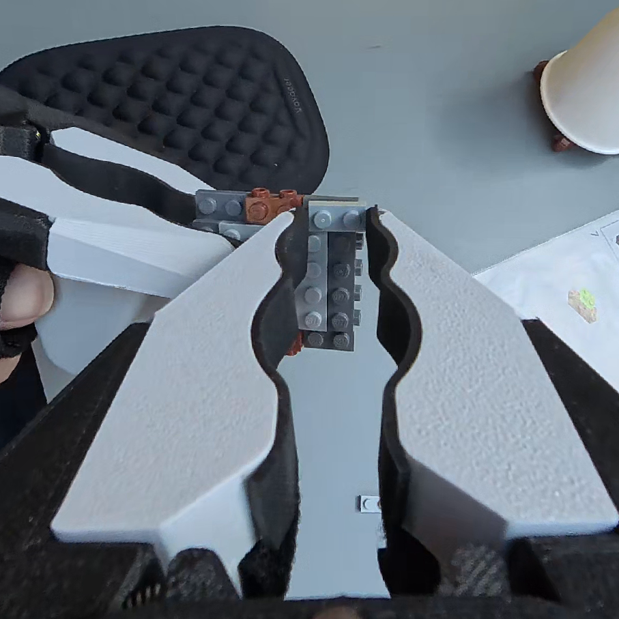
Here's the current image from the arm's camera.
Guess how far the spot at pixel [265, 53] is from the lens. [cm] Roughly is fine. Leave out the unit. 33
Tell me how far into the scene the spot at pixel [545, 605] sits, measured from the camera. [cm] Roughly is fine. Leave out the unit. 5
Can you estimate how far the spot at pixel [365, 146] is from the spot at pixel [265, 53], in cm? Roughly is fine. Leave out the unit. 9
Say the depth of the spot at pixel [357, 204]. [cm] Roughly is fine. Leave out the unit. 15
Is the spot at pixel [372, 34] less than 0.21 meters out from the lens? No
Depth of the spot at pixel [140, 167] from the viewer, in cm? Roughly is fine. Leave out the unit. 18
